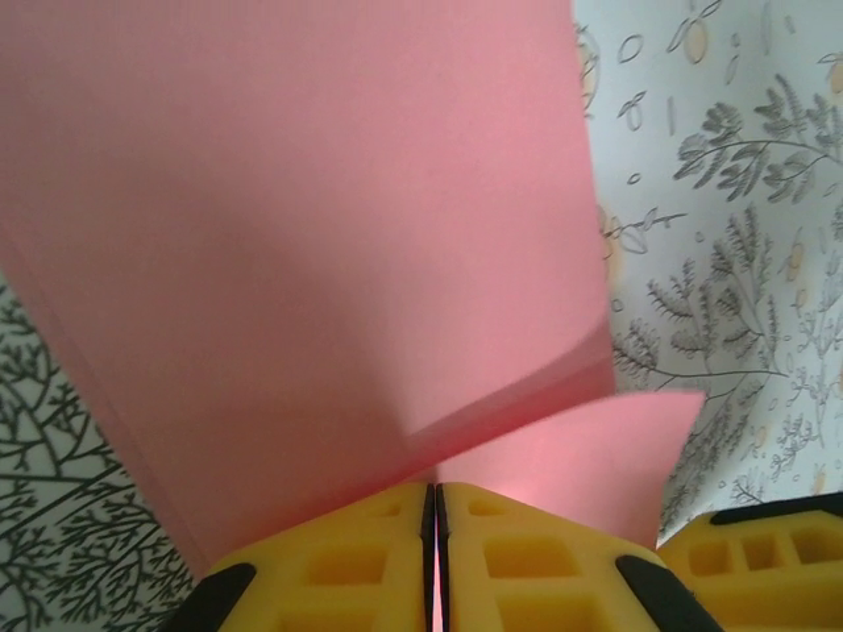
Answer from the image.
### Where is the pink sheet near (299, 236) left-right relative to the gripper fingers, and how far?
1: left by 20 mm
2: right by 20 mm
1

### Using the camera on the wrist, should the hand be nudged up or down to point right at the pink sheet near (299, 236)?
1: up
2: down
1

